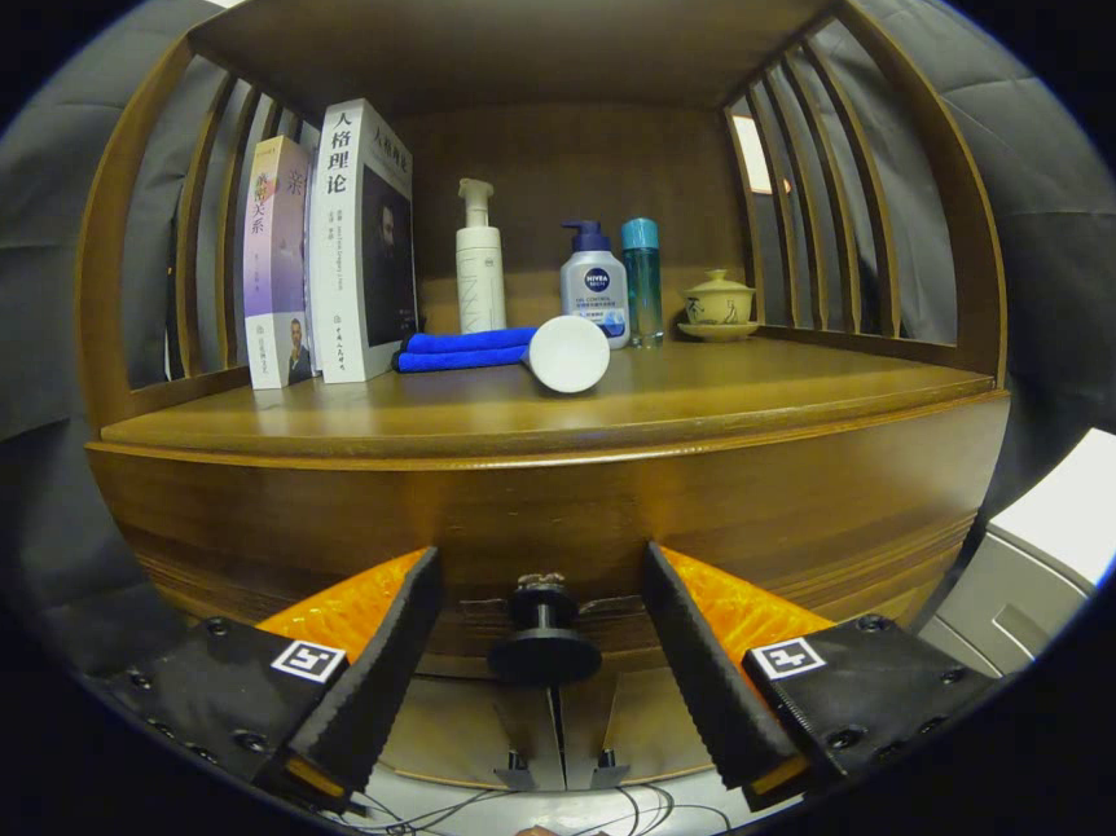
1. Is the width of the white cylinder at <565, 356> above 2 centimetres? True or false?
true
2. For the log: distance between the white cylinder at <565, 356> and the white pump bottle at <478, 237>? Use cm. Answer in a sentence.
A string stretched from the white cylinder at <565, 356> to the white pump bottle at <478, 237> would measure 23.5 centimetres.
